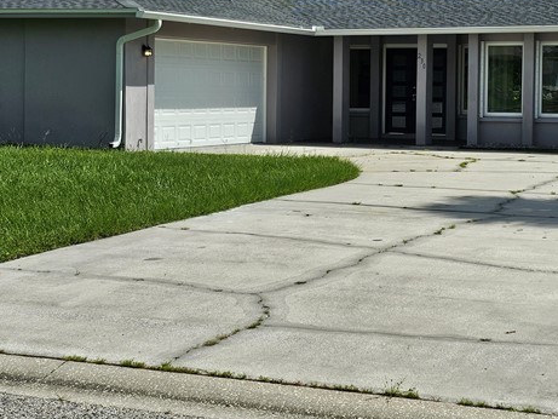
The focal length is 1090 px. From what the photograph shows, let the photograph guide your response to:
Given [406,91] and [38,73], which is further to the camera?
[406,91]

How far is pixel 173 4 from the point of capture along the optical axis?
20120 mm

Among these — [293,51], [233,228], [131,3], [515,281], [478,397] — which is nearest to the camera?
[478,397]

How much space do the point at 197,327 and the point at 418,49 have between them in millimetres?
17574

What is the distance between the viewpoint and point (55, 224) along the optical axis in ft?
33.2

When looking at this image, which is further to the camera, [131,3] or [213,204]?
[131,3]

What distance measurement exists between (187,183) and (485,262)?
5.35 metres

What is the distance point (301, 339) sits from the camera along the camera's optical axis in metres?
6.24

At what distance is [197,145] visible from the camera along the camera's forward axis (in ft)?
67.7

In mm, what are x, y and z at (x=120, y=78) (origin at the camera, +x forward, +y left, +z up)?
(18583, 2672, 2227)

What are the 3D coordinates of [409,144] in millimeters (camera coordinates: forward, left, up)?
(22935, -2772, 1371)

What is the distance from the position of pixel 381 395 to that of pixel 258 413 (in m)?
0.59

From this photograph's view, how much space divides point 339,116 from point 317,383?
59.2 ft

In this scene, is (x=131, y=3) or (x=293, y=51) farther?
(x=293, y=51)

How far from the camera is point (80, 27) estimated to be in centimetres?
1918

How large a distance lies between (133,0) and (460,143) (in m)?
7.72

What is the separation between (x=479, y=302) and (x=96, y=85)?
1303cm

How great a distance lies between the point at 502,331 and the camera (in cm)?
638

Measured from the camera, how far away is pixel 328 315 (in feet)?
22.4

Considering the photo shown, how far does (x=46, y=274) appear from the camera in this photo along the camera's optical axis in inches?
324

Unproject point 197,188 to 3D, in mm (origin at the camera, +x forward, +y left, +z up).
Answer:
(12754, 934, 250)

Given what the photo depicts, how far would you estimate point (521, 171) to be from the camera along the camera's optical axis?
1642 cm

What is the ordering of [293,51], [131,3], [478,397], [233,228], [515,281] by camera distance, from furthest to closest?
1. [293,51]
2. [131,3]
3. [233,228]
4. [515,281]
5. [478,397]
